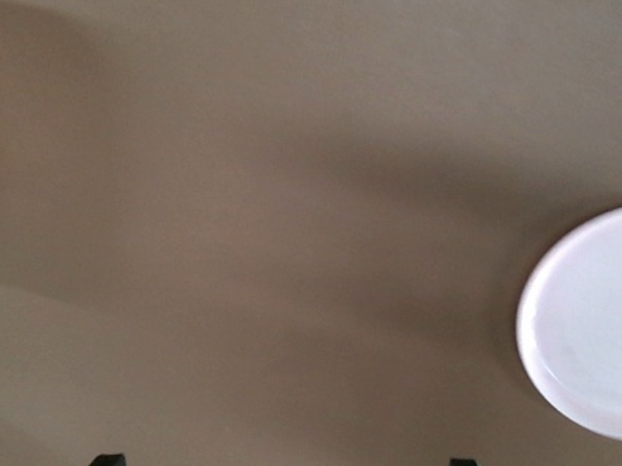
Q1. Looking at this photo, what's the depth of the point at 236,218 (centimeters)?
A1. 46.1 centimeters

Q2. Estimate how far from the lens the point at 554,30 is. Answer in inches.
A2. 14.3 inches

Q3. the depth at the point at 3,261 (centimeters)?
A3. 54.4 centimeters

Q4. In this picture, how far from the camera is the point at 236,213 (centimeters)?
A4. 46.0 centimeters

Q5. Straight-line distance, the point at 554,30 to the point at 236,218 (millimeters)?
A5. 272 millimeters

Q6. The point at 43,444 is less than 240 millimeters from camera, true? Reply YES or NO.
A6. NO

